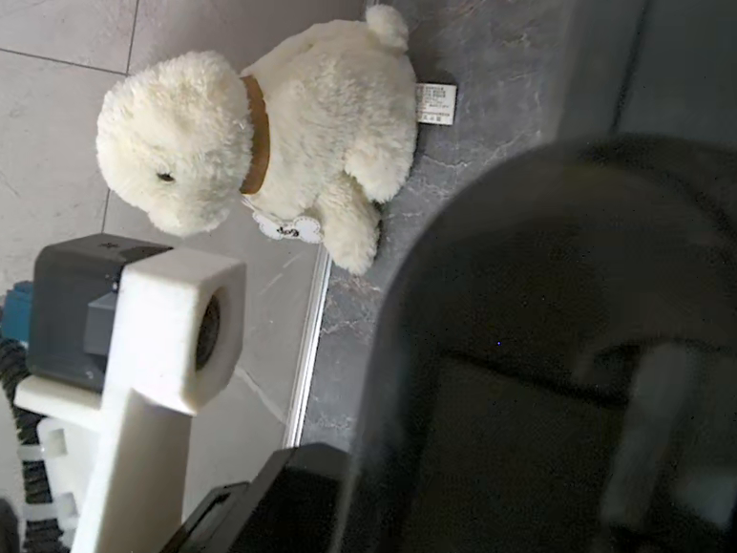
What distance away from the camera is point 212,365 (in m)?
0.145

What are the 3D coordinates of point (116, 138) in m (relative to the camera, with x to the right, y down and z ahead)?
(-0.166, -0.084, 0.395)

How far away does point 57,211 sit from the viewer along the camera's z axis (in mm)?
479

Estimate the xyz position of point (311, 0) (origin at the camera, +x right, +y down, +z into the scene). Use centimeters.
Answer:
(-5.4, -23.4, 55.1)

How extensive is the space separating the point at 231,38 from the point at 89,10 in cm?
12.0

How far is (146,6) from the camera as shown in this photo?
18.47 inches

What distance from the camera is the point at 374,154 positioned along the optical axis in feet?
1.456

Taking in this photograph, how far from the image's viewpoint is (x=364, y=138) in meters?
0.436

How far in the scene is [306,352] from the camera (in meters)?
0.598

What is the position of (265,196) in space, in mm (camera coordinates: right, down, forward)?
(-77, -55, 455)

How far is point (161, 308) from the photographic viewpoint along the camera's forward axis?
0.130m

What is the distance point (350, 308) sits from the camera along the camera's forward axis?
20.87 inches

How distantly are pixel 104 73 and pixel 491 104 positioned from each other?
0.962ft

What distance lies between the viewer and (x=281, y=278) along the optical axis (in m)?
0.598

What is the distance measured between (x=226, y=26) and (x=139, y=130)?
17.3cm
